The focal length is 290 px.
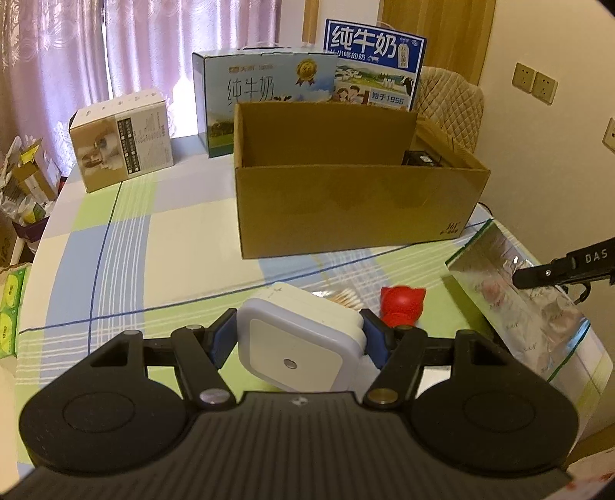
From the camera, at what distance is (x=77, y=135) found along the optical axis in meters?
0.337

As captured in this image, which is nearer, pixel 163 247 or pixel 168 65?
pixel 163 247

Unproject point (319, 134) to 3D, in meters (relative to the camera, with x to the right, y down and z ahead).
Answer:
(0.034, -0.186, 0.460)

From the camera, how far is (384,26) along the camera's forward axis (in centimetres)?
54.8

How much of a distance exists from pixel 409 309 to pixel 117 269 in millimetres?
344

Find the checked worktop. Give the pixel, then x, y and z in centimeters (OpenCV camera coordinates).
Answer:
(173, 246), at (-16.5, 0.3, 34.8)

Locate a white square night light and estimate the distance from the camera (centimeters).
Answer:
(298,352), 12.0 centimeters

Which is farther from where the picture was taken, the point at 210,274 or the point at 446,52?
the point at 446,52

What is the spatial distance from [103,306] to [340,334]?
0.292 metres

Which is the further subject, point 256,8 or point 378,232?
point 256,8

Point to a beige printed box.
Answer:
[123,140]

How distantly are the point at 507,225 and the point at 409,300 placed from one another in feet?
2.806

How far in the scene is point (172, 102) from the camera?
3.845 feet

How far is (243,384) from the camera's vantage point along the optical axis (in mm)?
234

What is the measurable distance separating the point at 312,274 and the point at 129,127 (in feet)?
1.252

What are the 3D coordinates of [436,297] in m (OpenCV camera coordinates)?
(0.168, 0.065, 0.322)

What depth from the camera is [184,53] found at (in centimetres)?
106.3

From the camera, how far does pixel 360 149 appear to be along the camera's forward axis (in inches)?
19.50

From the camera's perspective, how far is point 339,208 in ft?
1.023

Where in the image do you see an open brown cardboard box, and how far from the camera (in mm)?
[354,215], 324 mm

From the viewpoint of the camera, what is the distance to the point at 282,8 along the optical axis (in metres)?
0.992
